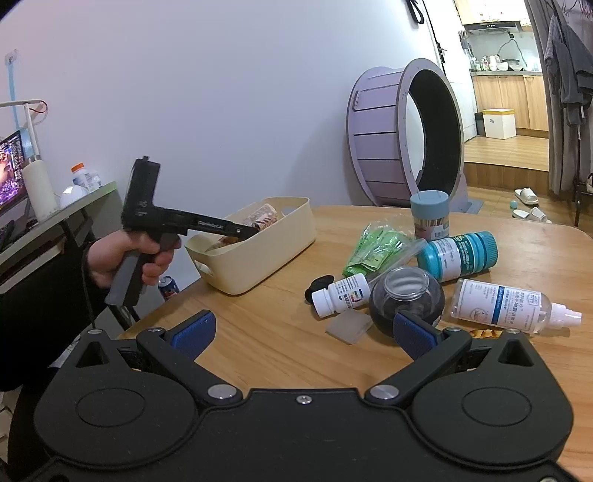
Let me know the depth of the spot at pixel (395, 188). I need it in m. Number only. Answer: 1.150
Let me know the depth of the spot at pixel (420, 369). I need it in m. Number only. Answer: 0.067
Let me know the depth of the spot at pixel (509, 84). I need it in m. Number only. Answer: 2.064
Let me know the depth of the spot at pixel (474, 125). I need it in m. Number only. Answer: 2.473
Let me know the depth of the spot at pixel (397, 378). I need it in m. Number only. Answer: 0.063
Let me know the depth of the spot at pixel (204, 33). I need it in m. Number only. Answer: 0.759
